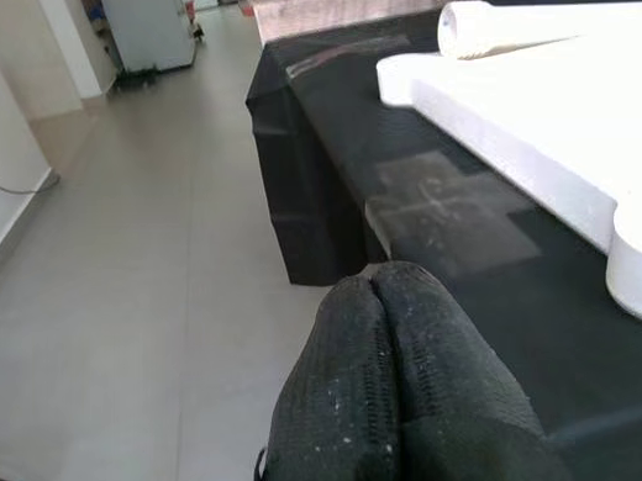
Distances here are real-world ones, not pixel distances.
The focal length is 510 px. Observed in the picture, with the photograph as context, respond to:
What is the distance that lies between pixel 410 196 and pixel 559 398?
6.87 inches

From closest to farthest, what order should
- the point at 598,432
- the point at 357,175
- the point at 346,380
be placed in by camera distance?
the point at 346,380
the point at 598,432
the point at 357,175

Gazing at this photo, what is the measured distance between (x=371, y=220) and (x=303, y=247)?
2.701 ft

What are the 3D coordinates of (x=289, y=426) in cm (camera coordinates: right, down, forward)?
(-0.4, 2.3, 6.3)

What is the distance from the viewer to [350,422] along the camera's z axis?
61 mm

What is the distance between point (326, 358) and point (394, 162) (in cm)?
32.7

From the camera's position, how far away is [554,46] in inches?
17.50

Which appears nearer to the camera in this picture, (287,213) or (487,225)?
(487,225)

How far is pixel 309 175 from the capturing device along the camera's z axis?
0.99 m

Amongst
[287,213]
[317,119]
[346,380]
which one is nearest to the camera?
[346,380]

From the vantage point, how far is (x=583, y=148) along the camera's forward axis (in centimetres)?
27.5

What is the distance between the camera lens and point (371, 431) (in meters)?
0.06

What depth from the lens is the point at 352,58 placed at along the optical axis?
631 mm

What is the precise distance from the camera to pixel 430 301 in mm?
77

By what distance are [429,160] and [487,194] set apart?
6.7 centimetres

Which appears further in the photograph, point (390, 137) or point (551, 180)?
point (390, 137)

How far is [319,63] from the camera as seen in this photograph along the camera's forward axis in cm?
64.3

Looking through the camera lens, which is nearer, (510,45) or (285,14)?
(510,45)

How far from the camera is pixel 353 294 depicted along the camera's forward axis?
3.26 inches

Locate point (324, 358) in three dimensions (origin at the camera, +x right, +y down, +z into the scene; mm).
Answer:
(1, 16, 70)

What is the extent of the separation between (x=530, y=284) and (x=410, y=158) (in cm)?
16.9

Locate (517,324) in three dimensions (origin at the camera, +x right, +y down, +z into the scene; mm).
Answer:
(87, 37, 218)

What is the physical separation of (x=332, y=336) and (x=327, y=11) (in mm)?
1357
